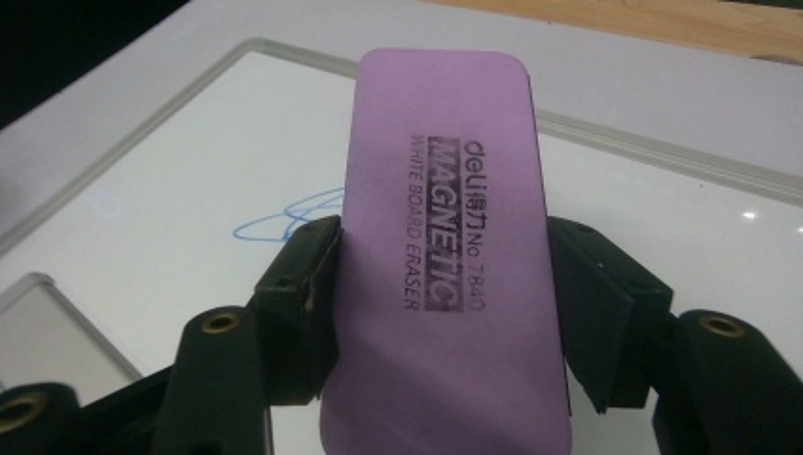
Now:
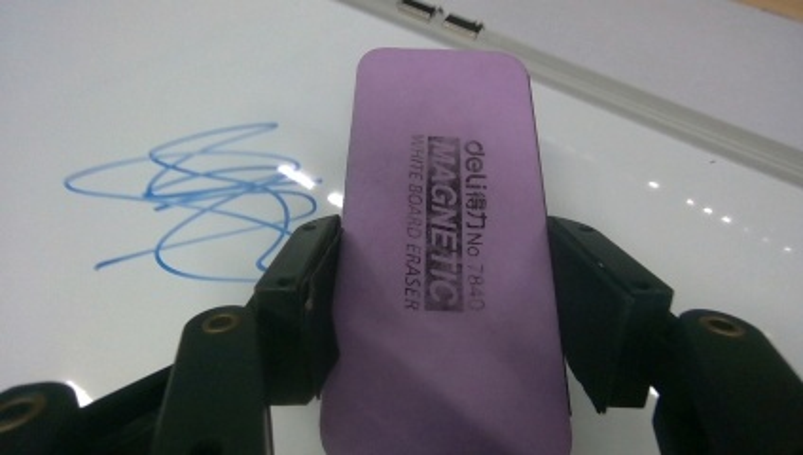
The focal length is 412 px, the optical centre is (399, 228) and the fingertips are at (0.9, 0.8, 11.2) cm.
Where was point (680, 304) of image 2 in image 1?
[682, 306]
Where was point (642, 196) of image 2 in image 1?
[642, 218]
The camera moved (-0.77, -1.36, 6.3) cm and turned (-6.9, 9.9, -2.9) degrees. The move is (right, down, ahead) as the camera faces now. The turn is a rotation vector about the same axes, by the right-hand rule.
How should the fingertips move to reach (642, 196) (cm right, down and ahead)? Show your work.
Match in image 1: (642, 218)
Lens distortion: small
With the camera's turn undone = (642, 218) rotated by (6.9, -9.9, 2.9) degrees = (557, 180)
Shift in x = 557 − 642 = -85 px
Pixels from centre = 557 − 399 = 158 px
Depth = (focal length × move right − pixels from centre × move ahead) ÷ shift = (412 × (-0.77) − 158 × 6.3) ÷ (-85) = (-317.24 − 995.4) ÷ (-85) = -1312.64 ÷ (-85) = 15.4 cm
Right of the camera = (x − centre x) × depth ÷ focal length = (642 − 399) × 15.4 ÷ 412 = 9.1 cm
Down from the camera = (y − centre y) × depth ÷ focal length = (196 − 228) × 15.4 ÷ 412 = -1.2 cm
Offset = (right, down, depth) − fingertips = (9.1, -1.2, 15.4) − (0.9, 0.8, 11.2) = (8.2, -2.0, 4.2) cm
Between the fingers? no
